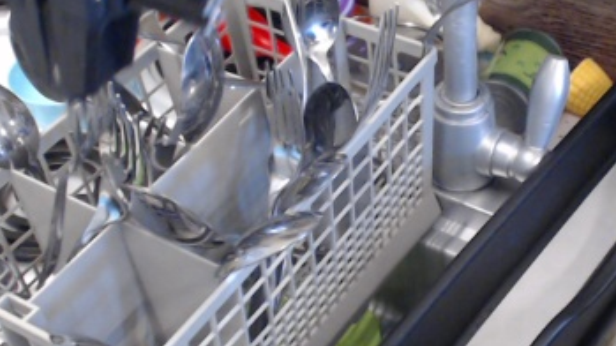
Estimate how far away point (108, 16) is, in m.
0.328
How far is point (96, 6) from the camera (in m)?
0.320
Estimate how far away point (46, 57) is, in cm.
34.7
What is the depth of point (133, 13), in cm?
34.7
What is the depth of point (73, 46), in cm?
33.2
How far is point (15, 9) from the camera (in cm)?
33.2
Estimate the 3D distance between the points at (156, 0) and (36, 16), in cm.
4.4
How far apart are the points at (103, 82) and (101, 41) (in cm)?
2.7
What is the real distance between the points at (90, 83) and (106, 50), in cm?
1.4
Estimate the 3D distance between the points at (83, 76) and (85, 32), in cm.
1.8
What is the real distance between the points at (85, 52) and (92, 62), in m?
0.004
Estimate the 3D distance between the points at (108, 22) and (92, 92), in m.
0.027
